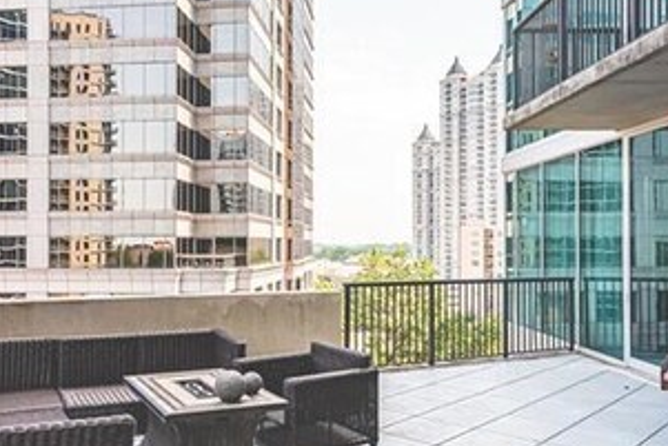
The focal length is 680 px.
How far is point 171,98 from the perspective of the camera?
1050 inches

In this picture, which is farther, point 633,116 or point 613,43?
point 633,116

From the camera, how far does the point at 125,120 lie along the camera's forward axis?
26557 millimetres

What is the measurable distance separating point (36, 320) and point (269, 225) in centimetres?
2824

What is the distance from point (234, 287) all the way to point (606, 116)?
74.0 ft

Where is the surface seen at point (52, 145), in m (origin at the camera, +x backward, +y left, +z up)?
(-26.60, 11.31, 3.09)

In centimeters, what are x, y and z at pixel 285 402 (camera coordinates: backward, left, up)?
(-409, 30, -109)

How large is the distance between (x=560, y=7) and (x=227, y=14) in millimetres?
24628

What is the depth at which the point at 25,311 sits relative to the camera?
18.4 ft

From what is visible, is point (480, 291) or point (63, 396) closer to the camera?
point (63, 396)

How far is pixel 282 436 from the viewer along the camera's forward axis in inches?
177

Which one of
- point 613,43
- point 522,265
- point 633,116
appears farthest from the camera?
point 522,265

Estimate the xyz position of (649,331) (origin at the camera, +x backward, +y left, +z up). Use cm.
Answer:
(-754, -338, -118)

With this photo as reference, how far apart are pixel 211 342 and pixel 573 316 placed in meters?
5.21

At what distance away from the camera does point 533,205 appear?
1062cm

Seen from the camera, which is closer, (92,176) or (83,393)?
(83,393)

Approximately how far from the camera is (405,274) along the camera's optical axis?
36591 mm

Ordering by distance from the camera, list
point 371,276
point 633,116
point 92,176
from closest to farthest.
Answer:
point 633,116 → point 92,176 → point 371,276

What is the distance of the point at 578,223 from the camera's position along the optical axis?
9.00m

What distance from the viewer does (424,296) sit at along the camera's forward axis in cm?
754

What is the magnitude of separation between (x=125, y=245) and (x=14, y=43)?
9.48 m

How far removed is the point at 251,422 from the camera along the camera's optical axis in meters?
3.89

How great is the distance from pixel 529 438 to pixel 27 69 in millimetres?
26889
